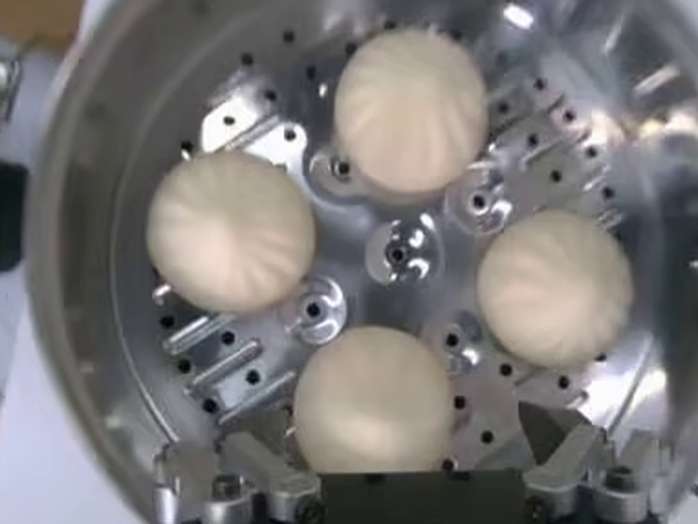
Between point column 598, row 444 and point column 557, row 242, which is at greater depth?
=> point column 557, row 242
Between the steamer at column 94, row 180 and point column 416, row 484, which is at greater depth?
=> the steamer at column 94, row 180
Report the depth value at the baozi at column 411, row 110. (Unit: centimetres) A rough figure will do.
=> ~27 centimetres
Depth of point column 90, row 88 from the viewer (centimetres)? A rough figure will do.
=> ~25 centimetres
